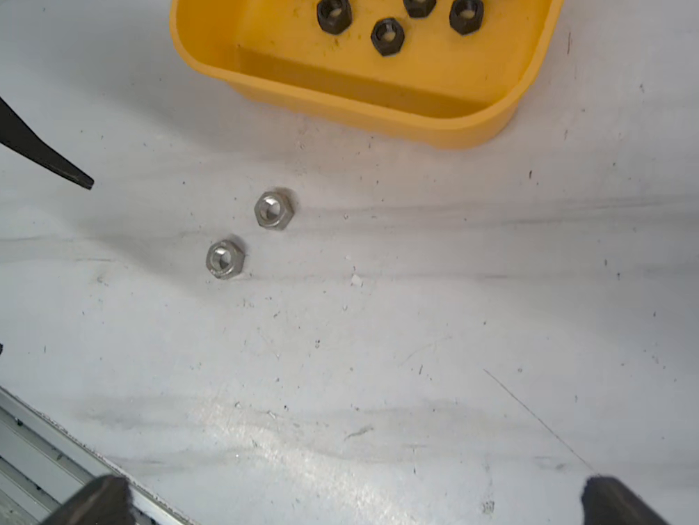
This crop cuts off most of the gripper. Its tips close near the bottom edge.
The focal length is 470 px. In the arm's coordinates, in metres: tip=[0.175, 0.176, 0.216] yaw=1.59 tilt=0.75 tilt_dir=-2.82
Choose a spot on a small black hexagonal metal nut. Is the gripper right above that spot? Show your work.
Small black hexagonal metal nut: pixel (468, 7)
Going straight down, the gripper lands at: (446, 409)
Offset right in the image ≈ 0.026 m
Offset up in the image ≈ 0.245 m
Image right, in the arm's axes = (cos(yaw), sin(yaw)) = (cos(1.59), sin(1.59)) = (-0.019, 1.000)
Image up, in the arm's axes = (-sin(yaw), cos(yaw)) = (-1.000, -0.019)
Move = offset right × image right + offset up × image up = 0.026 × (-0.019, 1.000) + 0.245 × (-1.000, -0.019) = (-0.245, 0.021) m
New position = tip + move = (0.175, 0.176) + (-0.245, 0.021) = (-0.070, 0.197) m
Length of the move = √((-0.245)² + 0.021²) = 0.246 m
Lined up (within 0.02 m)? 0.246 ≥ 0.02, so no
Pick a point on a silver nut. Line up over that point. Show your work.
Silver nut: pixel (227, 254)
Going straight down, the gripper lands at: (446, 409)
Offset right in the image ≈ -0.154 m
Offset up in the image ≈ 0.096 m
Image right, in the arm's axes = (cos(yaw), sin(yaw)) = (cos(1.59), sin(1.59)) = (-0.019, 1.000)
Image up, in the arm's axes = (-sin(yaw), cos(yaw)) = (-1.000, -0.019)
Move = offset right × image right + offset up × image up = -0.154 × (-0.019, 1.000) + 0.096 × (-1.000, -0.019) = (-0.093, -0.156) m
New position = tip + move = (0.175, 0.176) + (-0.093, -0.156) = (0.082, 0.020) m
Length of the move = √((-0.093)² + (-0.156)²) = 0.182 m
Lined up already (within 0.02 m)? 0.182 ≥ 0.02, so no
